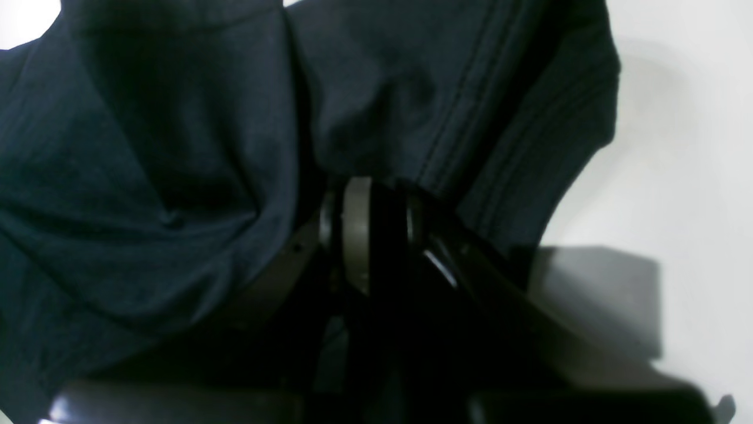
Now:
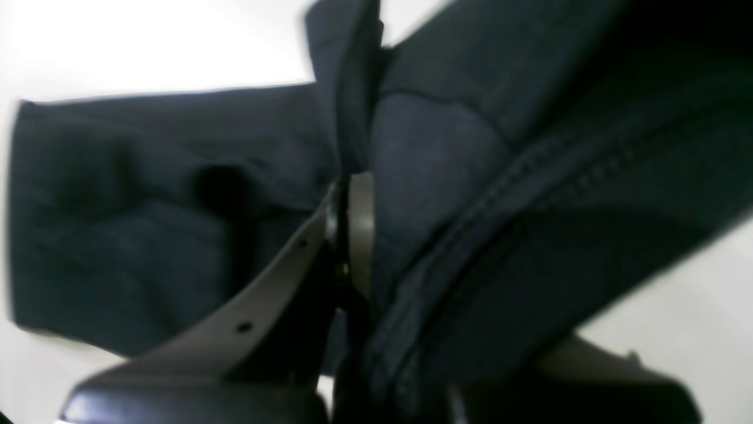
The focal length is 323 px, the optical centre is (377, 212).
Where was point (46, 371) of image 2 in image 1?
out of view
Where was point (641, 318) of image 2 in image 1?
out of view
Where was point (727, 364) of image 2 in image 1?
out of view
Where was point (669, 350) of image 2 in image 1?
out of view
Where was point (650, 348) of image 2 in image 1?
out of view
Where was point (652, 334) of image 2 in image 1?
out of view
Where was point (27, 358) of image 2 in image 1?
out of view
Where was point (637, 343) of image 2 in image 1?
out of view
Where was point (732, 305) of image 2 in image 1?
out of view
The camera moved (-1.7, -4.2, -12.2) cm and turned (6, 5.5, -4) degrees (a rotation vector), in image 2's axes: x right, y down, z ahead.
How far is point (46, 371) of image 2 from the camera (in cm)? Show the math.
In image 1: out of view, so can't triangulate
Depth by eye: about 26.5 cm
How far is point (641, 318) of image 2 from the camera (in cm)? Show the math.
In image 1: out of view, so can't triangulate
Depth by eye: about 22.3 cm
